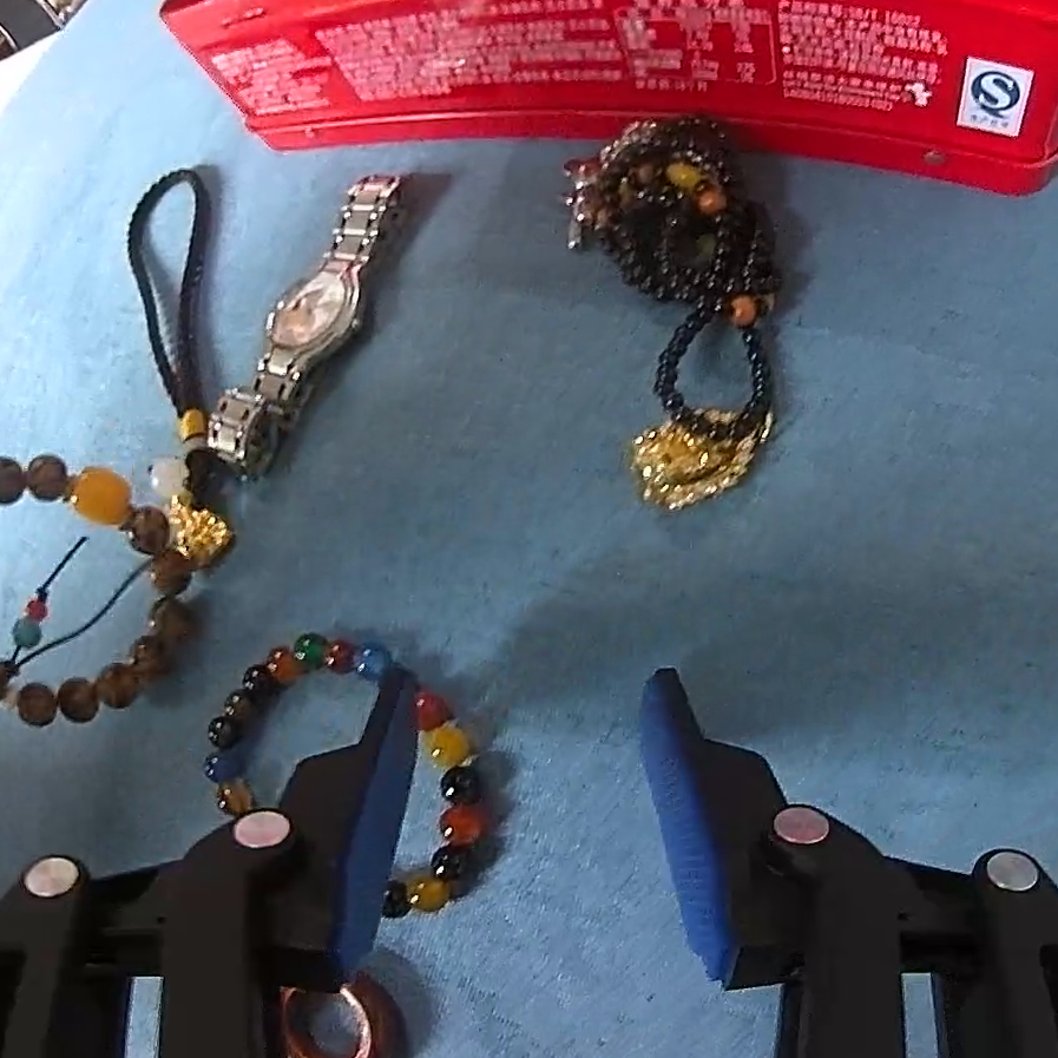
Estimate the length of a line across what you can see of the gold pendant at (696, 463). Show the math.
Actual size ≈ 2.3 cm
Opposite edges: (631, 468), (753, 460)
Size in pixels = √((753 − 631)² + (468 − 460)²) = 122 px
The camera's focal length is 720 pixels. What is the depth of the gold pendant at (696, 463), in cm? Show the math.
Depth = focal length × actual size ÷ size in pixels = 720 × 2.3 ÷ 122 = 13.6 cm
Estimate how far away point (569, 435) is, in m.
0.147
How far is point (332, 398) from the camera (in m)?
0.169
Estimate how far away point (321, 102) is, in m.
0.182
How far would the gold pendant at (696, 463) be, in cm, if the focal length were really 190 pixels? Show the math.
Depth = focal length × actual size ÷ size in pixels = 190 × 2.3 ÷ 122 = 3.6 cm
